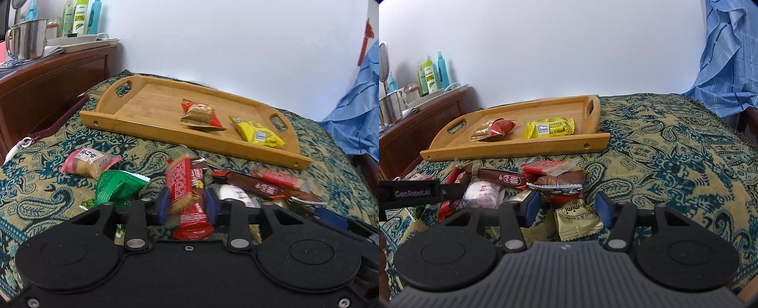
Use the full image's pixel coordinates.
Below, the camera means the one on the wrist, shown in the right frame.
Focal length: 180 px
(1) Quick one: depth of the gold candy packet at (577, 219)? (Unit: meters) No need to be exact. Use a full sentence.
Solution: The distance from the camera to the gold candy packet at (577, 219) is 0.15 meters.
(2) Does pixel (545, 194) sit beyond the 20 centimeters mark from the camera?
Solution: No
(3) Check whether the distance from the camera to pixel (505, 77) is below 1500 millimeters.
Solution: Yes
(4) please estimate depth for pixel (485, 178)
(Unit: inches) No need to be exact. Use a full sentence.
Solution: Relative to the camera, pixel (485, 178) sits at a depth of 8 inches.
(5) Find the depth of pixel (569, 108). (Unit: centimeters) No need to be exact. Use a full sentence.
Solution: Relative to the camera, pixel (569, 108) sits at a depth of 42 centimeters.
